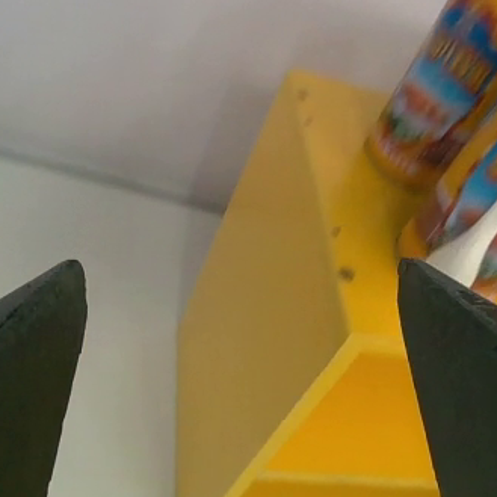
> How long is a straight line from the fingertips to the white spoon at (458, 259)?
0.16 m
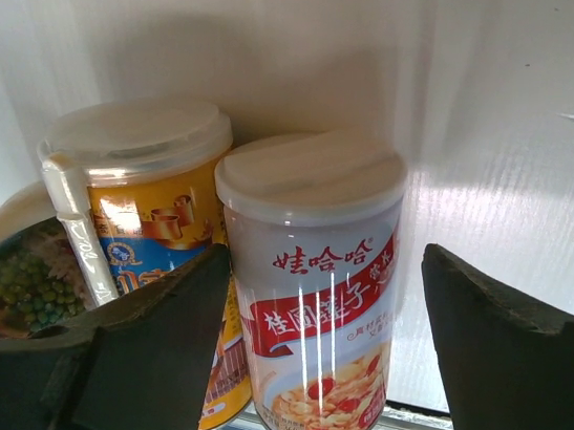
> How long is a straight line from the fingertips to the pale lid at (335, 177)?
0.03 m
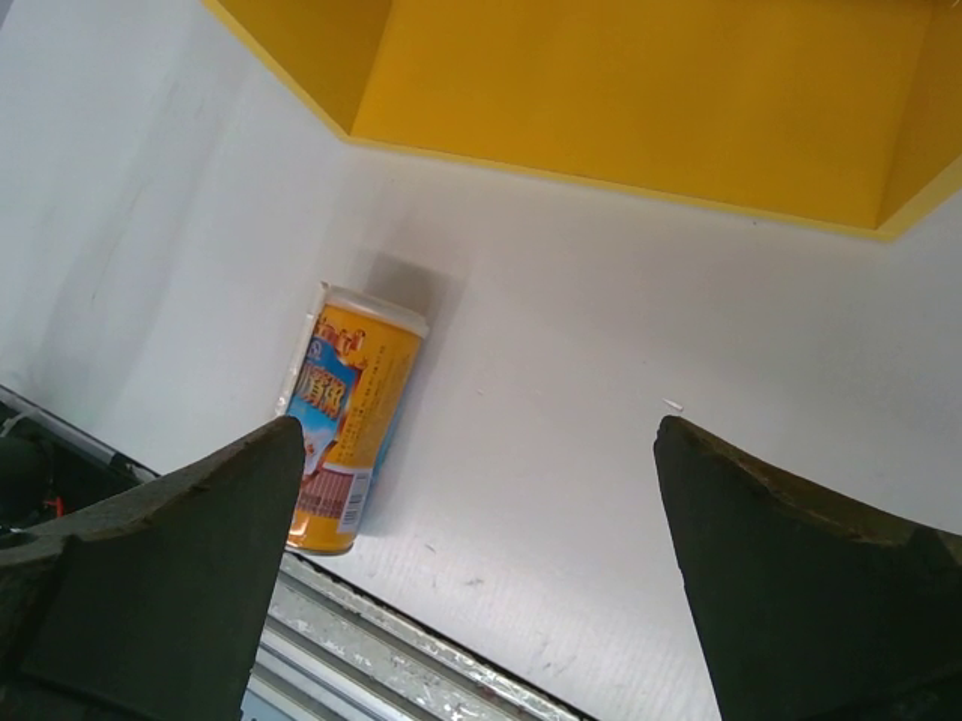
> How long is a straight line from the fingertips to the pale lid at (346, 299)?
0.20 m
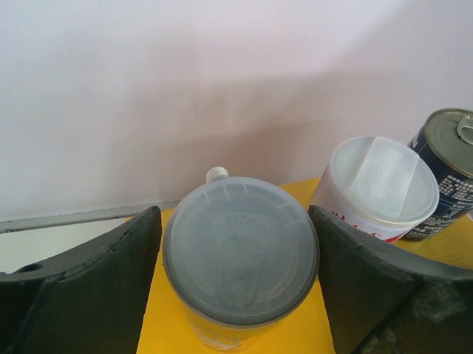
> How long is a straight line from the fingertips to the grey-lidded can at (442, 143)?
0.18 m
